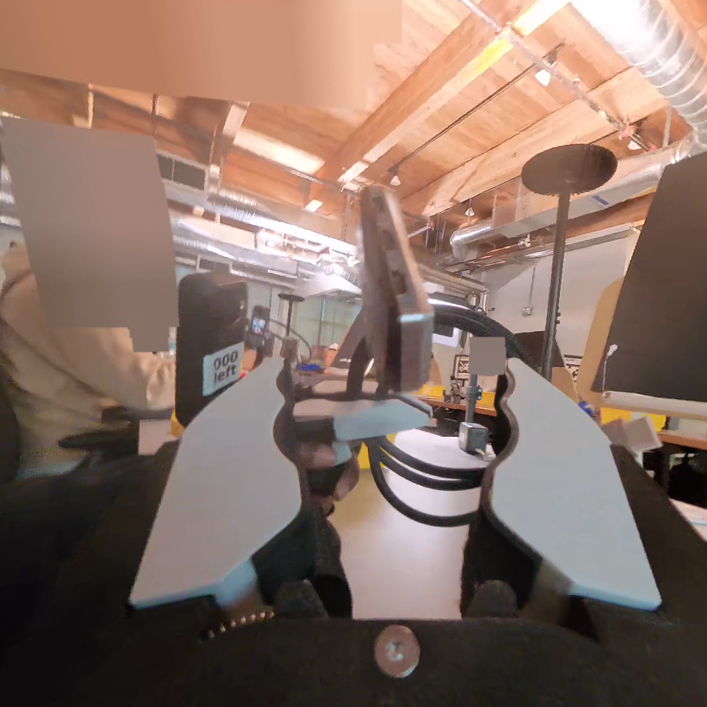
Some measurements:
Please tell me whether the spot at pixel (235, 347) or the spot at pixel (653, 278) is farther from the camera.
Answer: The spot at pixel (653, 278)
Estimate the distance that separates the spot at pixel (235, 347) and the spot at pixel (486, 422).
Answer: 2.38 m
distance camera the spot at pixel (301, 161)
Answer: 5.17 m
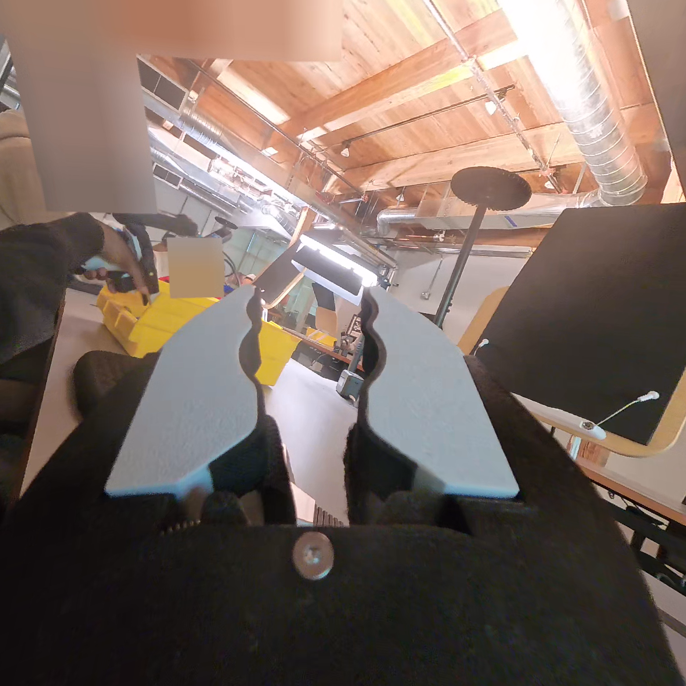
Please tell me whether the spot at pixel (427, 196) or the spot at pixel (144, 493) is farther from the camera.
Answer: The spot at pixel (427, 196)
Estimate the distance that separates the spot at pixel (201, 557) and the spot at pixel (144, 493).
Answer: 0.02 m
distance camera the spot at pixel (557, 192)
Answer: 3.65 m
